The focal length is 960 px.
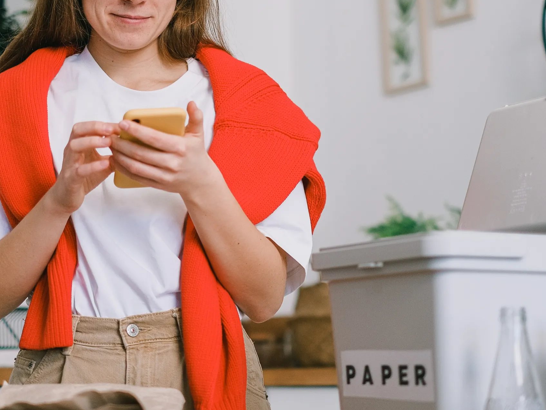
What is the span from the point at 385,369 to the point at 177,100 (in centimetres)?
41

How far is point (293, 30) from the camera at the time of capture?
11.4ft

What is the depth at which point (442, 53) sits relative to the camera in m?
2.92

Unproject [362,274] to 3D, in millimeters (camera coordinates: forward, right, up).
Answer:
(955, 88, -69)

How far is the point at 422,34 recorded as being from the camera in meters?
2.97

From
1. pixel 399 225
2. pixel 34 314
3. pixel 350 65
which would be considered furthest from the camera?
pixel 350 65

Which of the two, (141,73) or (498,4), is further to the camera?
(498,4)

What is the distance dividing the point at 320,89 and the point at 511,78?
81 cm

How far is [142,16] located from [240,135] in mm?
174

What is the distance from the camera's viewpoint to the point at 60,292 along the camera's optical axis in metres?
1.00

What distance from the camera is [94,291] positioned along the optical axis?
1.03 metres

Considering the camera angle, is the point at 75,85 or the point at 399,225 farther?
the point at 399,225

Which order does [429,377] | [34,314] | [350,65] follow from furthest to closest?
[350,65] > [34,314] > [429,377]

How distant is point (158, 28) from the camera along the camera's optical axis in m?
1.09

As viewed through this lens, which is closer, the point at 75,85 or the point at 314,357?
the point at 75,85

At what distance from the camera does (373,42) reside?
10.4ft

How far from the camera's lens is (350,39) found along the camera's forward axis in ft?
10.6

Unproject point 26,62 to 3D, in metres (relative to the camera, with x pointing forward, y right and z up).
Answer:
(1.13, -0.30, 0.17)

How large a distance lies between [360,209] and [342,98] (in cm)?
39

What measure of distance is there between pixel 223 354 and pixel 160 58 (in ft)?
1.24

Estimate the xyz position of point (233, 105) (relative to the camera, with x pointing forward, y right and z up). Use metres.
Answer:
(1.10, -0.05, 0.11)

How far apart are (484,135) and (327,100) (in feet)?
7.25

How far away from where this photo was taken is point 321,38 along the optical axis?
3356 millimetres
